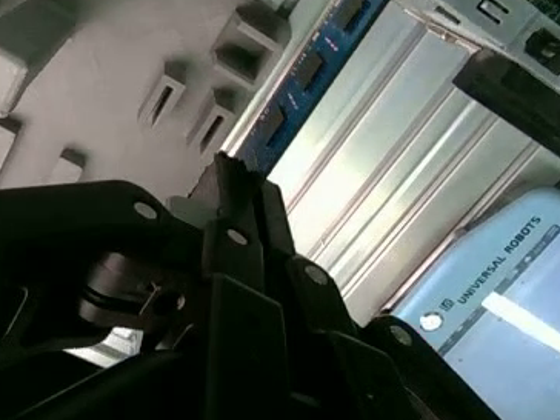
(1) I need the actual distance from pixel (120,77) to pixel (511,233), not the on-screen one. Tell me briefly.
Solution: Somewhere around 28.0 cm.
(2) What's the distance to pixel (511,233) from the camera position? Tell me briefly.
Solution: Looks like 43.7 cm.
(3) Which is at less depth: pixel (360,136) or pixel (534,393)? Answer in a sentence.
Solution: It looks like pixel (360,136) is nearer.
